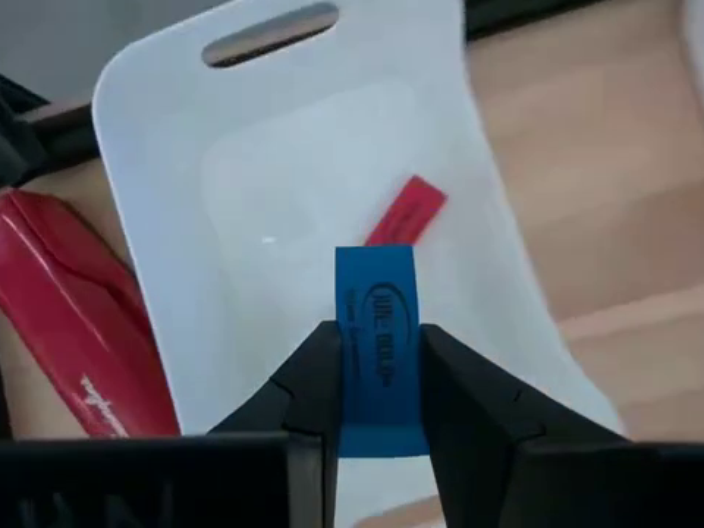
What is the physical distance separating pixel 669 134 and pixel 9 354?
0.357 m

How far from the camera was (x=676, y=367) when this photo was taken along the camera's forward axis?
0.224 m

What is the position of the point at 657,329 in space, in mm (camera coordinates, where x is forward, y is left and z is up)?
(226, -144, -31)

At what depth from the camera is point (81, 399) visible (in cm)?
18.6

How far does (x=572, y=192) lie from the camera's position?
0.767 feet

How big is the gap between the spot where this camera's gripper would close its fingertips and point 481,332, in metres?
0.135

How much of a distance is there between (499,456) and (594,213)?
0.657 feet

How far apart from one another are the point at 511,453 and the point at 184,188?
20.1 centimetres

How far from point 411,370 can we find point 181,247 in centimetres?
13.8

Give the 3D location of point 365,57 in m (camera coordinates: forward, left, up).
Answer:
(0.215, -0.006, 0.093)

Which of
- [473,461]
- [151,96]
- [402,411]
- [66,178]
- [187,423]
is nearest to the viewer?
[473,461]

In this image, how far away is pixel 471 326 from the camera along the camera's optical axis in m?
0.232

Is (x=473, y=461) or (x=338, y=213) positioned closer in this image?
(x=473, y=461)

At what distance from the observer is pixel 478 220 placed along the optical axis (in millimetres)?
236

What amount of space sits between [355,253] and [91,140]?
0.204 m

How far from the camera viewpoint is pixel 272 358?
23.5 cm

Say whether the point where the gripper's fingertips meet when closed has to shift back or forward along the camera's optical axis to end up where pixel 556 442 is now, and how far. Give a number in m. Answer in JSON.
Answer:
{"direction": "back", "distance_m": 0.051}

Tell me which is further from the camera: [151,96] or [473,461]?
[151,96]

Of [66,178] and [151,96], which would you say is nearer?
[151,96]

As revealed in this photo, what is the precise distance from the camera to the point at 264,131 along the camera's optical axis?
245mm

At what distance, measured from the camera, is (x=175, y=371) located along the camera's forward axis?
0.539 ft

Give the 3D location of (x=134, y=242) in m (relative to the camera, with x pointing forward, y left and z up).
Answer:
(0.166, 0.077, 0.008)

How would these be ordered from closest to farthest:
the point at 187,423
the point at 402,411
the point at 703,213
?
the point at 402,411
the point at 187,423
the point at 703,213

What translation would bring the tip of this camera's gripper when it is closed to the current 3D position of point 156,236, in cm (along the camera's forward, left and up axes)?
(7.3, 8.4, 3.1)

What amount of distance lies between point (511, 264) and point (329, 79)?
12.5 centimetres

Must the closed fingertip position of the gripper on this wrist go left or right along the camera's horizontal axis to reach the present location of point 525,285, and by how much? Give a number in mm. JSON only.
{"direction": "right", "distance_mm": 77}

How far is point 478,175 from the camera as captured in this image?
238 millimetres
